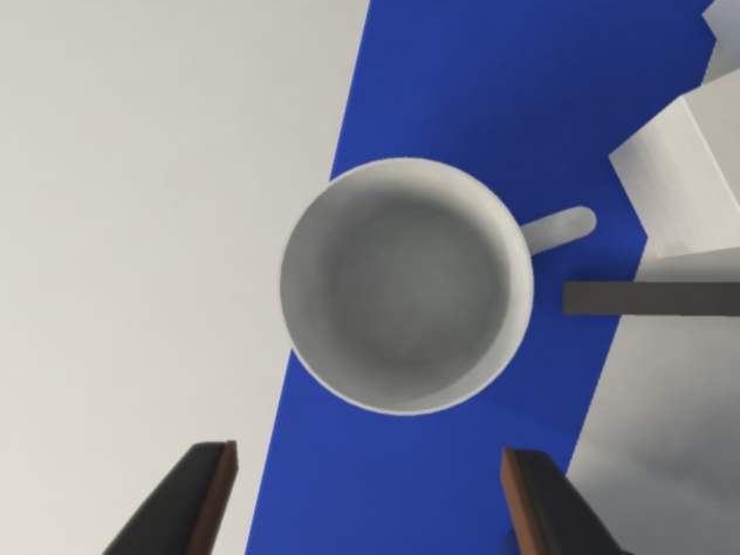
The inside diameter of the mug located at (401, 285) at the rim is 7.8 cm.
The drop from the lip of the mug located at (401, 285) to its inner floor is 7.1 cm.
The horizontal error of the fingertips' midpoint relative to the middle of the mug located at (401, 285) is 3.2 cm.
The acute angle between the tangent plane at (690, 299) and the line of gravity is 90°.
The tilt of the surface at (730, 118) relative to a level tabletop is 0°.
